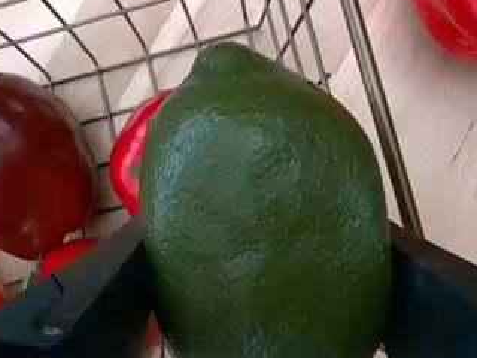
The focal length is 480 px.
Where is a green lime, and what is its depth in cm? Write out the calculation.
Location: (261, 231)
Endpoints: (147, 248), (387, 211)
Size in pixels = √((387 - 147)² + (248 - 211)²) = 243 px
Physical size ≈ 4.3 cm
Distance from the camera = focal length · physical size / size in pixels = 480 · 4.3 / 243 = 8.5 cm
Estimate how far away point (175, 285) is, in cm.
8.5
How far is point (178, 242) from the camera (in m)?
0.083
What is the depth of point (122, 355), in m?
0.077
